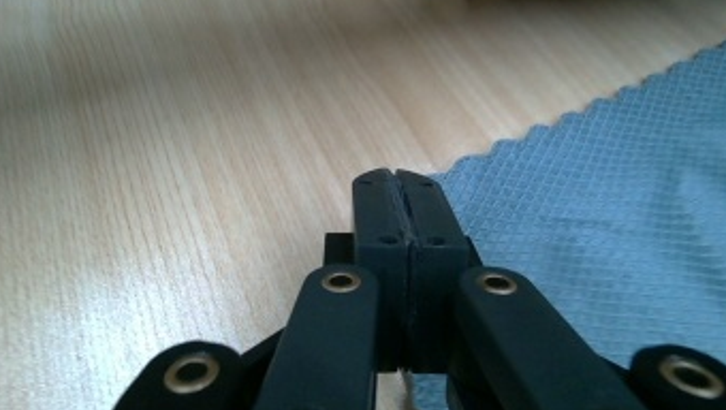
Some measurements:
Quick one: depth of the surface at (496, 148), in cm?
14.2 cm
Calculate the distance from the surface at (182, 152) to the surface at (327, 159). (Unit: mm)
42 mm
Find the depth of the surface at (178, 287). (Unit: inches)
4.4 in
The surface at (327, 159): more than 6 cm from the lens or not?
yes
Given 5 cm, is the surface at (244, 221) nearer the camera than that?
no
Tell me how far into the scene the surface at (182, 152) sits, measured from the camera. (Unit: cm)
13.2 cm
